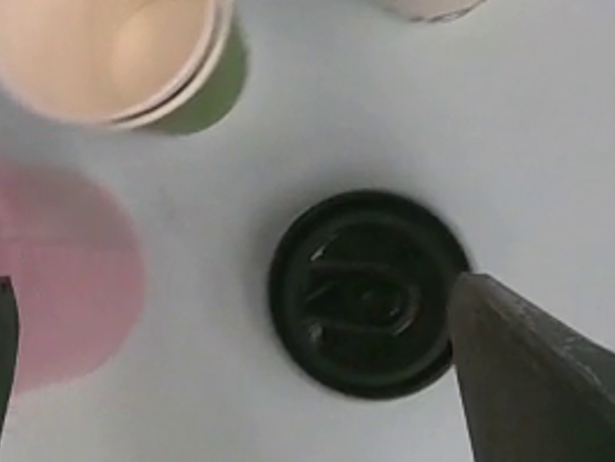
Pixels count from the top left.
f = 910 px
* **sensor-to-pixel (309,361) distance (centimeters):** 37.6
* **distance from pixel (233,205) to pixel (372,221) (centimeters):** 7.1
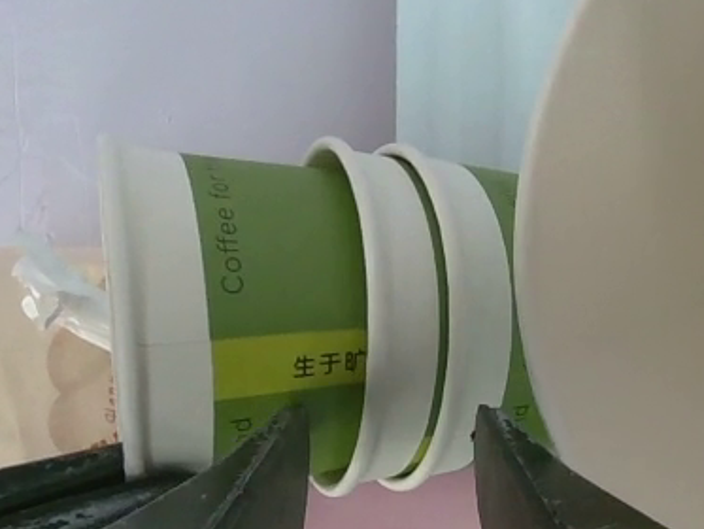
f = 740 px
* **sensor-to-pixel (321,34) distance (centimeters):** 54.8
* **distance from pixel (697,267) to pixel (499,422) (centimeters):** 4.4
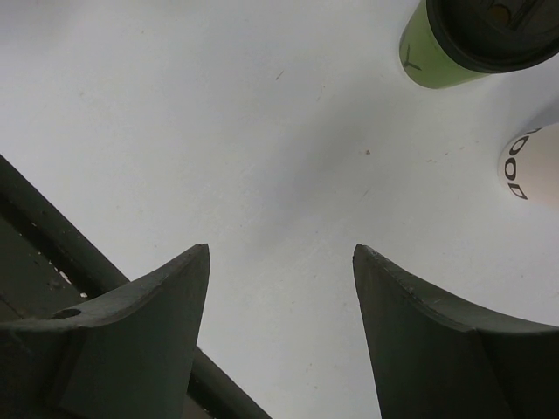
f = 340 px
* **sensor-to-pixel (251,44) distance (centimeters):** 30.1
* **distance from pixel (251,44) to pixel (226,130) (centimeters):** 7.8
